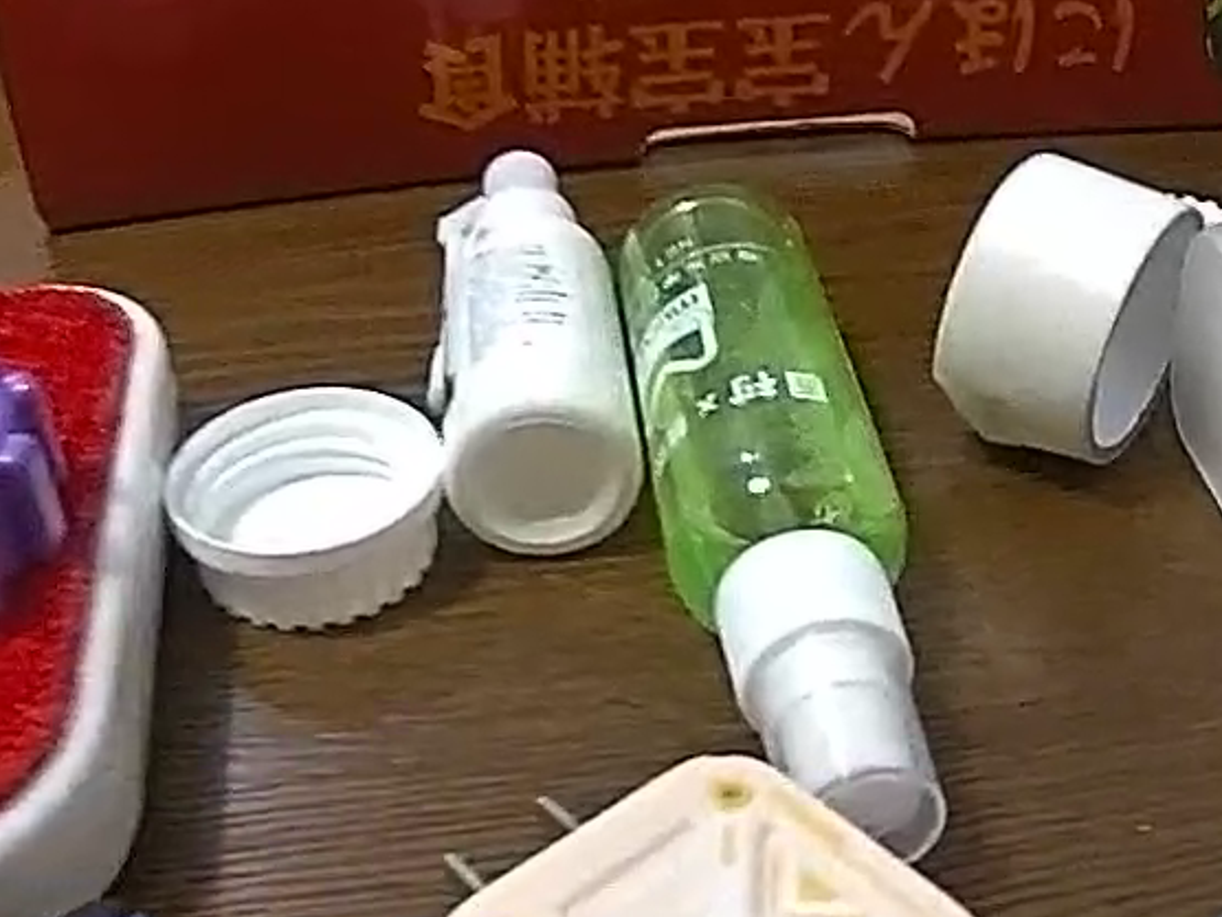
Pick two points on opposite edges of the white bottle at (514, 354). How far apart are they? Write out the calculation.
Physical size ≈ 2.9 cm
Edges: (433, 365), (622, 340)
Size in the image = √((622 - 433)² + (365 - 340)²) = 191 px
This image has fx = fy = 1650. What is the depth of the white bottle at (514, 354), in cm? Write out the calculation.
Depth = focal length × physical size / size in the image = 1650 × 2.9 / 191 = 25.1 cm
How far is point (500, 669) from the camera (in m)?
0.224
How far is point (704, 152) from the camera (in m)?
0.351
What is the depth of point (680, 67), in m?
0.333
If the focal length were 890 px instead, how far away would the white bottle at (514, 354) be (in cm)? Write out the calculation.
Depth = focal length × physical size / size in the image = 890 × 2.9 / 191 = 13.5 cm
